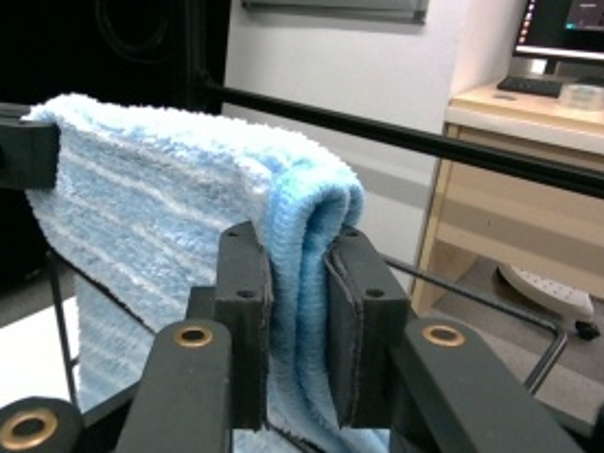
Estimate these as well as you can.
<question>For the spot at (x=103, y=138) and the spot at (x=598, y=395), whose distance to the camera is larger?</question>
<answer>the spot at (x=598, y=395)</answer>
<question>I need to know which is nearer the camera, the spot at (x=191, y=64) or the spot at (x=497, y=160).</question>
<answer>the spot at (x=497, y=160)</answer>
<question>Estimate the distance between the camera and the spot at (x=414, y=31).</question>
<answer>1.27 m</answer>
